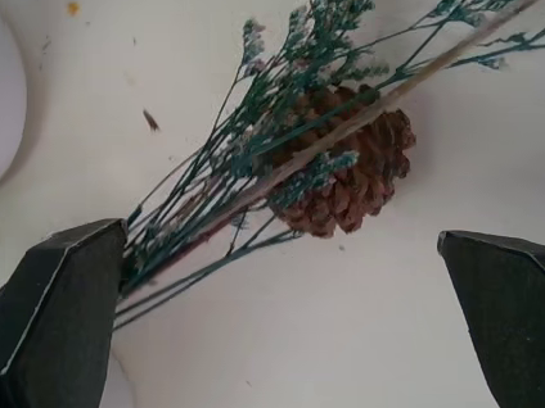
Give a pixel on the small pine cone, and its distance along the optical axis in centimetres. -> (347, 173), 13 cm
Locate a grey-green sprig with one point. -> (312, 178)
